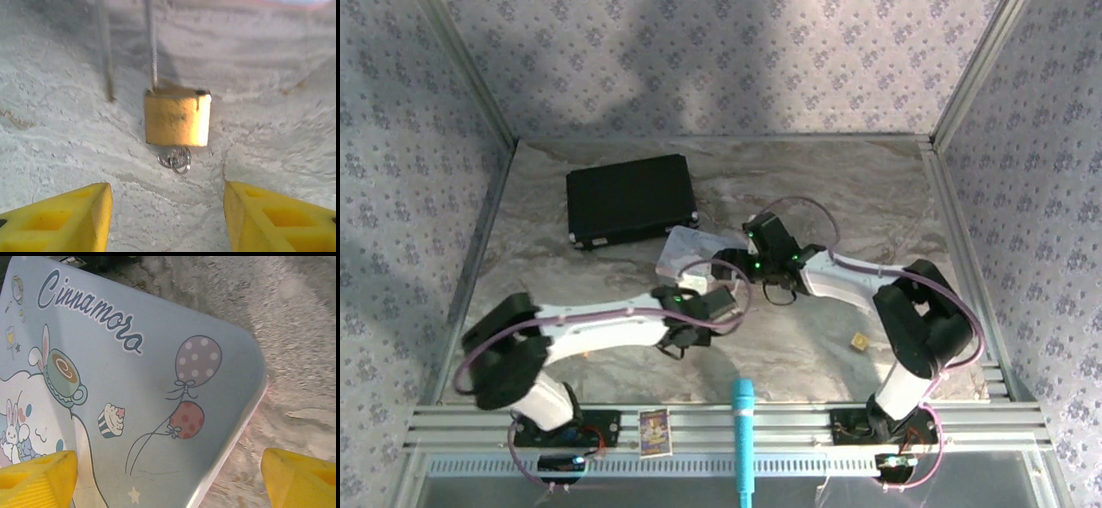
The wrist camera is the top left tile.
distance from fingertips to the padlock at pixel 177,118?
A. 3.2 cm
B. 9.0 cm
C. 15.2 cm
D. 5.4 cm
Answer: A
